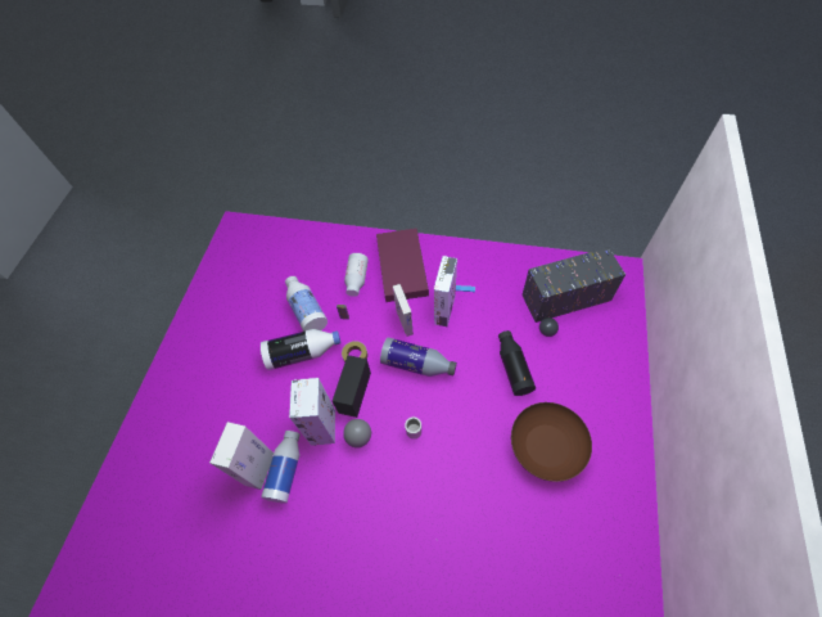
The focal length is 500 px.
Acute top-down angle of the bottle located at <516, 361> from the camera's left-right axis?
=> 78°
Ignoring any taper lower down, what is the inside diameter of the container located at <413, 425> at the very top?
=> 27 millimeters
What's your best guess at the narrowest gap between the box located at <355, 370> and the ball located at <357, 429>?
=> 14 millimeters
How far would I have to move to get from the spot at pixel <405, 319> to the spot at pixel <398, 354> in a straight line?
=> 76 millimeters
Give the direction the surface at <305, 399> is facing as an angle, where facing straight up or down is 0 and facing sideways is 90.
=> 0°
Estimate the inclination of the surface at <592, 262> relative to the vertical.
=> 90°
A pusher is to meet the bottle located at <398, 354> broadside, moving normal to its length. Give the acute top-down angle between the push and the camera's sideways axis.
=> 68°
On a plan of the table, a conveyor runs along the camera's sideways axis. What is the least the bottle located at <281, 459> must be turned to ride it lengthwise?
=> 81°
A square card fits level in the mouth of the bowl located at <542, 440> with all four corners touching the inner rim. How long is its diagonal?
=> 151 millimeters
